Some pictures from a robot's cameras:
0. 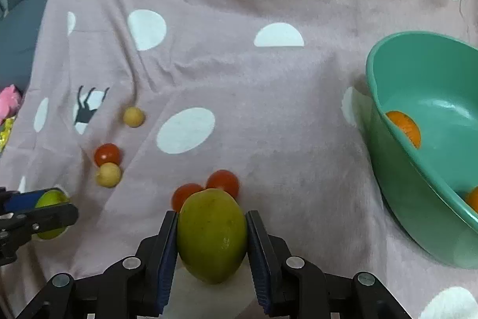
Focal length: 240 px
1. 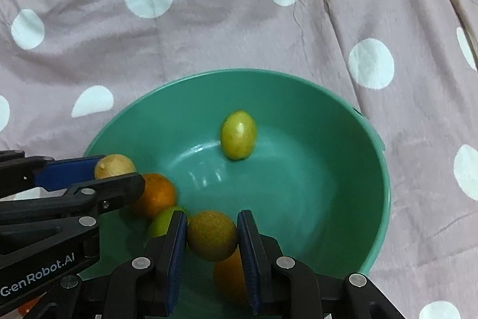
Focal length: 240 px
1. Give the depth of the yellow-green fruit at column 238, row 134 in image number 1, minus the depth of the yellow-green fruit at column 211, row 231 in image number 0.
11.6 cm
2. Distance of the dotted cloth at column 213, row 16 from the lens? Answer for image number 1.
around 29.8 cm
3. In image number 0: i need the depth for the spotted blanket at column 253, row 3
around 28.7 cm
